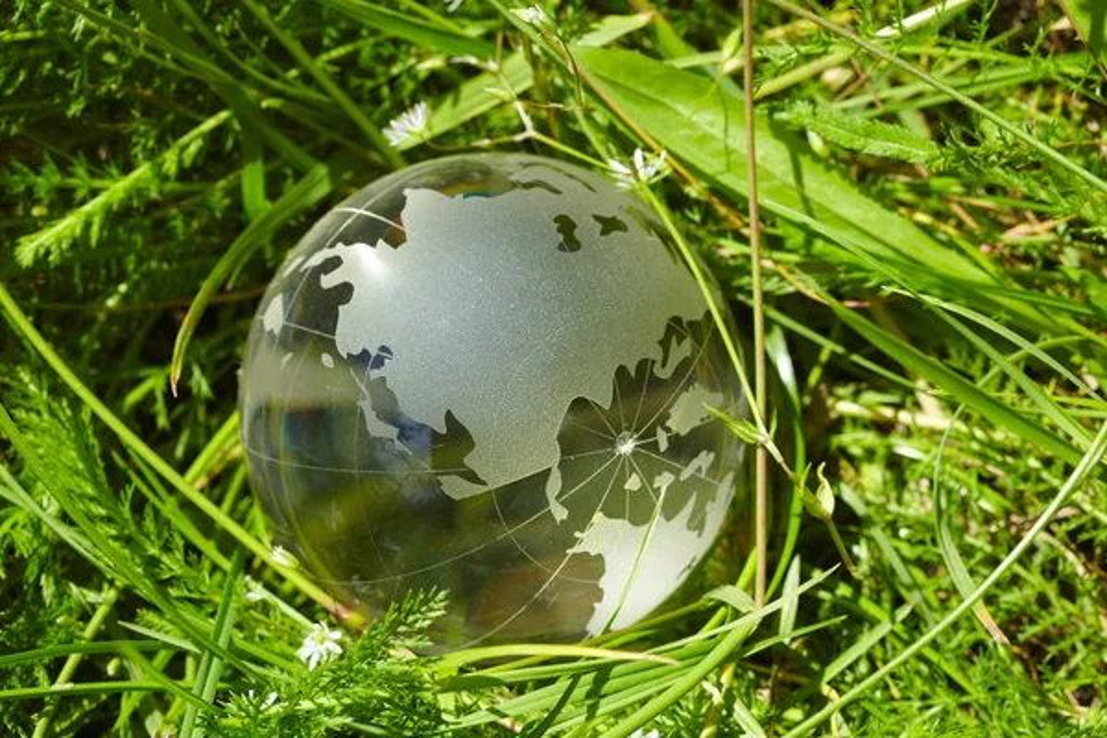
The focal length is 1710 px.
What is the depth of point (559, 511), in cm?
25.2
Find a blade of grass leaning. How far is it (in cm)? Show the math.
Pixel: (788, 179)
Opposite edges: (574, 50), (1054, 327)
Size in the image = √((1054 - 574)² + (327 - 50)²) = 554 px
Physical size ≈ 9.8 cm
Depth = focal length · physical size / size in the image = 1710 · 9.8 / 554 = 30.2 cm
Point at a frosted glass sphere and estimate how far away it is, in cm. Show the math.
Pixel: (491, 403)
Opposite edges: (288, 259), (705, 550)
Size in the image = √((705 - 288)² + (550 - 259)²) = 508 px
Physical size ≈ 7.7 cm
Depth = focal length · physical size / size in the image = 1710 · 7.7 / 508 = 25.9 cm
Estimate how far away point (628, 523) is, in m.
0.257
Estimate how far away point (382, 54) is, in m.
0.338
